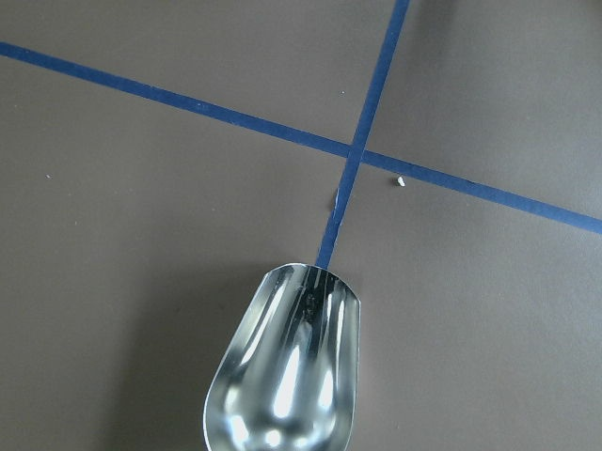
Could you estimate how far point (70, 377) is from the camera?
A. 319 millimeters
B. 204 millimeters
A
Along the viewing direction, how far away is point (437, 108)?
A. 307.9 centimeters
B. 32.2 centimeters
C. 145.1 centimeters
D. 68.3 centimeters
B
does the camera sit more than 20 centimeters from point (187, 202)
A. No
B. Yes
B
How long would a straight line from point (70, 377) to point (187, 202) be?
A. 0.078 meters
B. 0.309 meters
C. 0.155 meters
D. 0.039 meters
C
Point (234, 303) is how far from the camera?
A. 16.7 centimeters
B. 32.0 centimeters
B
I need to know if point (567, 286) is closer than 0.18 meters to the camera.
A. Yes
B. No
B
